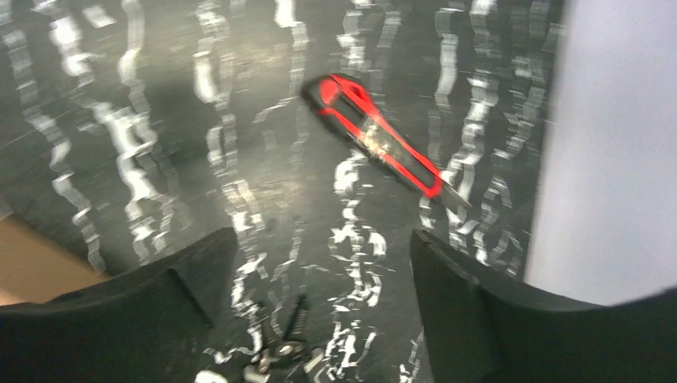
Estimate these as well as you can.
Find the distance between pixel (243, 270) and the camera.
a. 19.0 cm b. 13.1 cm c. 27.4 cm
c
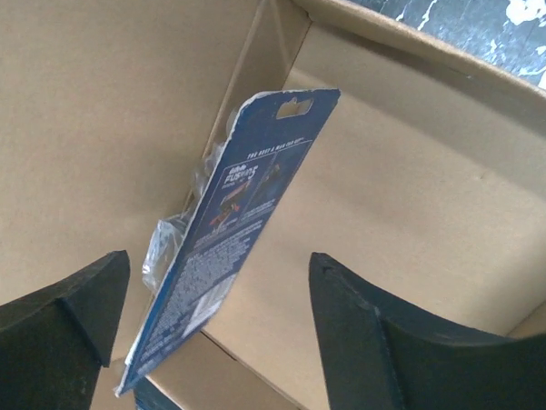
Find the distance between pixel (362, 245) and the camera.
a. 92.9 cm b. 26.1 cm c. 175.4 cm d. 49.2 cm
b
